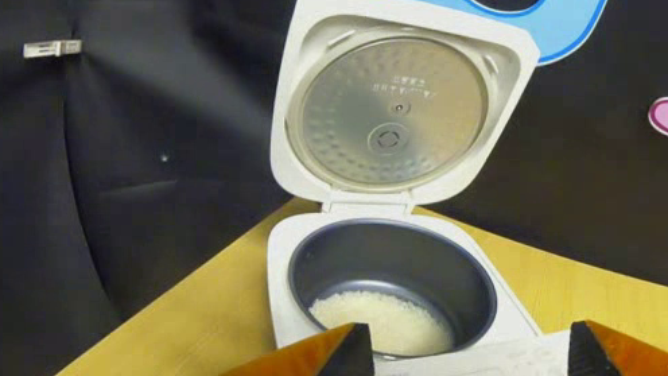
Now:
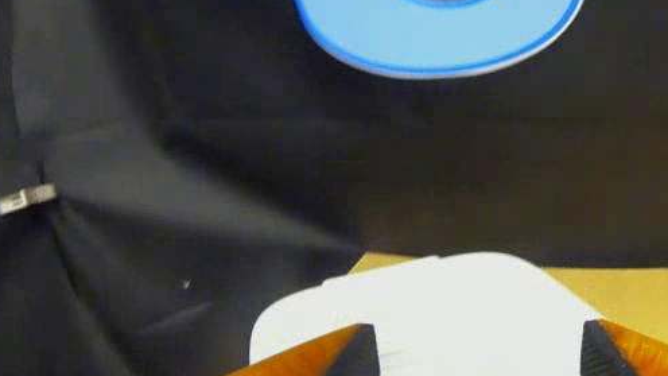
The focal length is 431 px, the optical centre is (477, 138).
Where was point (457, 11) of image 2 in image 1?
[490, 18]
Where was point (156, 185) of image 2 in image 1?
[175, 67]
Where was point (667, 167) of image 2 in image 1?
[592, 178]
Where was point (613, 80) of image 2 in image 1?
[579, 103]
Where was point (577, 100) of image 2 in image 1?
[546, 108]
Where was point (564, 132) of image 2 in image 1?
[528, 128]
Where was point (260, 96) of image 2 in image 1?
hidden
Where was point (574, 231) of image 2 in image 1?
[503, 203]
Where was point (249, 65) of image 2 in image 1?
out of view
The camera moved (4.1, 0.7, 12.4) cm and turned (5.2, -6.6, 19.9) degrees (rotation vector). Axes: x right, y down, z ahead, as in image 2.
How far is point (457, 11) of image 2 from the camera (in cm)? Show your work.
In image 1: (490, 18)
Lens distortion: too large to triangulate
Depth ≈ 37.0 cm
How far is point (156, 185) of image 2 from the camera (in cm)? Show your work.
In image 1: (175, 67)
Lens distortion: too large to triangulate
Depth ≈ 50.6 cm
